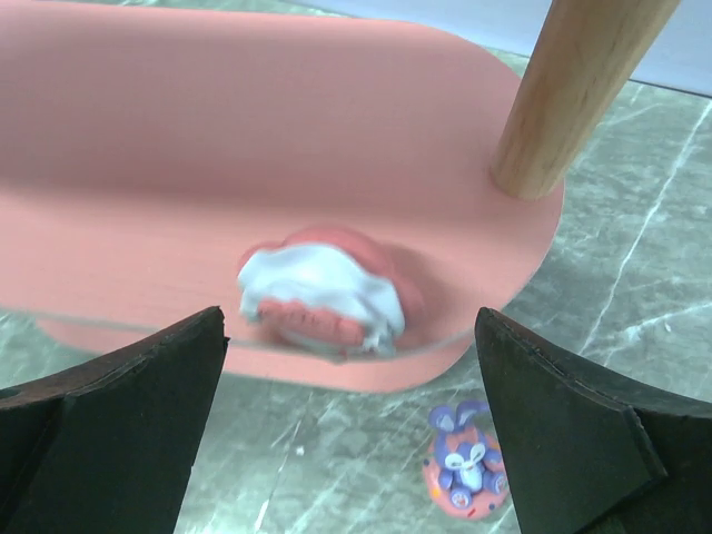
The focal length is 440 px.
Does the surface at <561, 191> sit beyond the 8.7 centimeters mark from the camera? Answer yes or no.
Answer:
Yes
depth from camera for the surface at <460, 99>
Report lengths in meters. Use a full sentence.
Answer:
Measured from the camera, the surface at <460, 99> is 0.210 meters away.
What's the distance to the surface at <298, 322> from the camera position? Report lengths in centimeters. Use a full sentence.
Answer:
The surface at <298, 322> sits 12.5 centimeters from the camera.
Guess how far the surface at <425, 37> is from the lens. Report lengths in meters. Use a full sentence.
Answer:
The surface at <425, 37> has a depth from the camera of 0.227 meters.
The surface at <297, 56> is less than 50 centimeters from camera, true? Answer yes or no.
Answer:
Yes
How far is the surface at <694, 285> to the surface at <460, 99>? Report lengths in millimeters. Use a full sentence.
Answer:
The actual distance between the surface at <694, 285> and the surface at <460, 99> is close to 301 millimeters.
